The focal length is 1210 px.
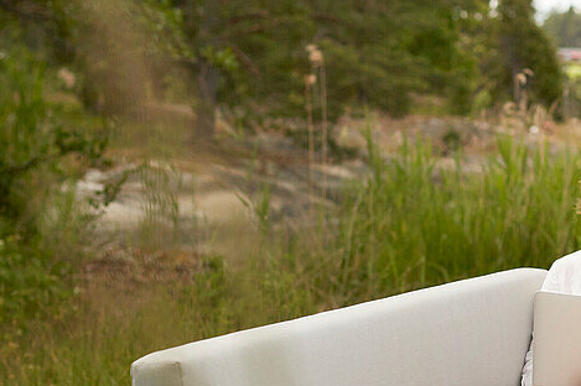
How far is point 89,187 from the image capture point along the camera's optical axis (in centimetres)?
936

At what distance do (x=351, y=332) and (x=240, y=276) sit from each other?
2.78m

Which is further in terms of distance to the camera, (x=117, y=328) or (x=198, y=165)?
(x=198, y=165)

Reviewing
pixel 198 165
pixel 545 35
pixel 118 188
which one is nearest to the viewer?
pixel 118 188

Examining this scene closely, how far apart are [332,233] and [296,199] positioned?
61cm

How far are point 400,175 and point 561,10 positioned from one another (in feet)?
3.28

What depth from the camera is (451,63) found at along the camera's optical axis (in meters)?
18.7

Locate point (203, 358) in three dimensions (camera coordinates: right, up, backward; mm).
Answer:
(-143, -274, -2002)

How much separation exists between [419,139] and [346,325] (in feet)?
11.4

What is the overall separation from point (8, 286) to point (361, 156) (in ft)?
7.37

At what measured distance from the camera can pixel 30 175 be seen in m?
6.32

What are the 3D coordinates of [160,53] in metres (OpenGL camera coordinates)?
(-0.73, 0.78, -6.94)

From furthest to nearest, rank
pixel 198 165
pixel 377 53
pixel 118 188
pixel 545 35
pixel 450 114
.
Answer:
pixel 545 35
pixel 450 114
pixel 377 53
pixel 198 165
pixel 118 188

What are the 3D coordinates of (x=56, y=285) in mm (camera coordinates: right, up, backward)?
(-1057, -420, -5527)

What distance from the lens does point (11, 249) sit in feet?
18.5

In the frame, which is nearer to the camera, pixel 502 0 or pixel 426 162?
pixel 426 162

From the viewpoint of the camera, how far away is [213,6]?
1393 centimetres

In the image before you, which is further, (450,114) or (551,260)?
(450,114)

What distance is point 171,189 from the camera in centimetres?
559

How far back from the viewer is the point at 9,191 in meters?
6.16

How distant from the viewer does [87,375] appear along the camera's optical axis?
444 centimetres

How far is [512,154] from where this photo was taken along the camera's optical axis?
5357 millimetres

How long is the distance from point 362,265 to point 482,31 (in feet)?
51.9
